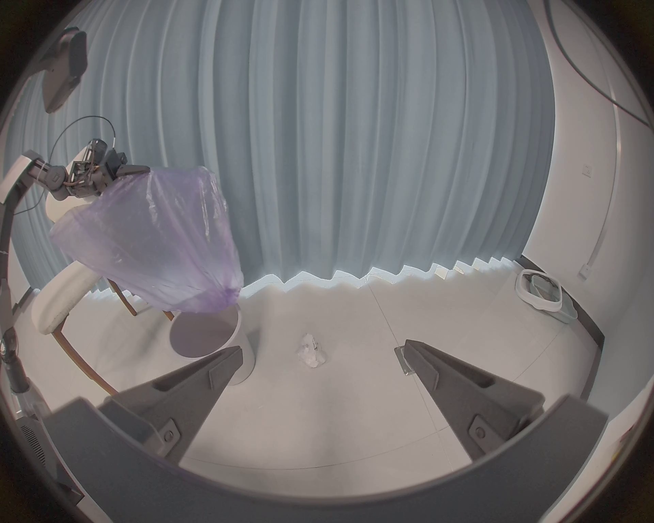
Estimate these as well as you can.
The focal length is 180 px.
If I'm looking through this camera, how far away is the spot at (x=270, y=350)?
60.3 centimeters
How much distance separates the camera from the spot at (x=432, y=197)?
73.8 centimeters
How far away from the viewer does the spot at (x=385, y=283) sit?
92.4 centimeters
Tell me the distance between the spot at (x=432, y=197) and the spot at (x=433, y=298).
50.4 centimeters
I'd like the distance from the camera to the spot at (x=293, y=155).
61.8 centimeters
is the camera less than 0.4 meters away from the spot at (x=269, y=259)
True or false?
False
